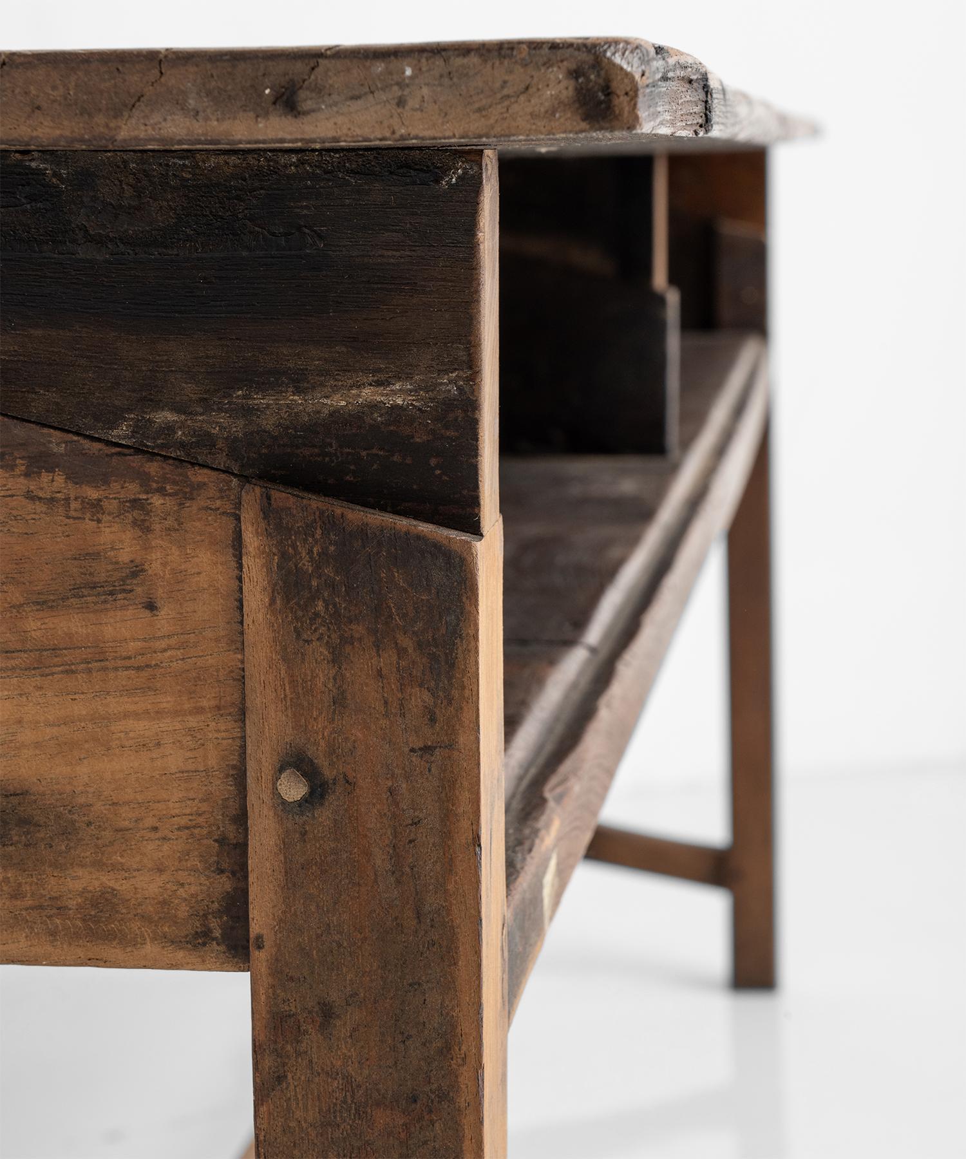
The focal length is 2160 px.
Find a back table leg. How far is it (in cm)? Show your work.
Location: (750, 736)
Edge pixels: (750, 986), (764, 434)
Apparent size = sqrt((764 - 750)^2 + (986 - 434)^2) = 552 px
True size: about 50.0 cm
Depth = focal length * true size / apparent size = 2160 * 50.0 / 552 = 195.7 cm
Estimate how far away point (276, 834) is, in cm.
84.3
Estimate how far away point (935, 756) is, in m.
2.58
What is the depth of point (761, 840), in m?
1.94
